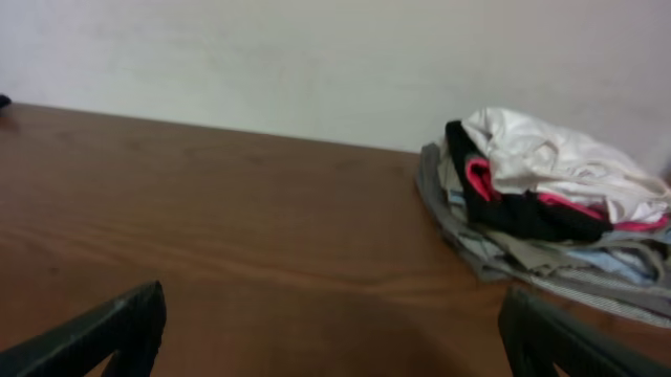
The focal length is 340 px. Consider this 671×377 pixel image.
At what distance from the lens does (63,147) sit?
19.81 inches

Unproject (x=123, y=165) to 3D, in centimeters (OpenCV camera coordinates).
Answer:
(-29.3, -3.0, 47.3)

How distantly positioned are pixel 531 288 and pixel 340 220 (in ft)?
0.70

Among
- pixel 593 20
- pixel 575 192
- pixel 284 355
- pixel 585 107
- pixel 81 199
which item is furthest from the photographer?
pixel 585 107

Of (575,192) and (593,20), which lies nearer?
(575,192)

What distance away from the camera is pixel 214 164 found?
50.2 cm

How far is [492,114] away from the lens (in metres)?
0.43

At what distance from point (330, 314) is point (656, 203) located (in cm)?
34.4

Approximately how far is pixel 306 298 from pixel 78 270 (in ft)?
0.69

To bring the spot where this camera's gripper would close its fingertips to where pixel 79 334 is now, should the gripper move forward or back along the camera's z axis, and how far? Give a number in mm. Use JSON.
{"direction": "back", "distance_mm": 30}

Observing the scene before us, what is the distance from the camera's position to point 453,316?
1.005 ft

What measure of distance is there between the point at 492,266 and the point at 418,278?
0.255 ft

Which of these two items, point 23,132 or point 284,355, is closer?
point 284,355

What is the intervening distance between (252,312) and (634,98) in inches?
25.72

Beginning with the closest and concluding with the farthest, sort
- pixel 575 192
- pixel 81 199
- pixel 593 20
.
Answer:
pixel 575 192
pixel 81 199
pixel 593 20

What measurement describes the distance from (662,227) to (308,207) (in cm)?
37.2

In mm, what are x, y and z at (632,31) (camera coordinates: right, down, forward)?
(439, -227, 493)

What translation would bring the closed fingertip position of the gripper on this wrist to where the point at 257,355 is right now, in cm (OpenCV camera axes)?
(-5.6, 9.2, 16.1)

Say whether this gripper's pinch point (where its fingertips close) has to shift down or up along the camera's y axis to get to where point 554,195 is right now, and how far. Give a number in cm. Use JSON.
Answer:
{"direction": "up", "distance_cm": 2.7}

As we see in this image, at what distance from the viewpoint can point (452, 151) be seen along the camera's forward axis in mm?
448

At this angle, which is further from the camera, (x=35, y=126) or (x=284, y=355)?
(x=35, y=126)

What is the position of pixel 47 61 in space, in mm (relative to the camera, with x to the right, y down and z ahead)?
(-492, -218, 582)

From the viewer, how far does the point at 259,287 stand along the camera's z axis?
1.026ft

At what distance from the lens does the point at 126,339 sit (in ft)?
0.26

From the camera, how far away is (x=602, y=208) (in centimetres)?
33.2

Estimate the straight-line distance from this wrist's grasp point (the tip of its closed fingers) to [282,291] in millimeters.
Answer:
229

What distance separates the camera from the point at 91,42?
1.834 ft
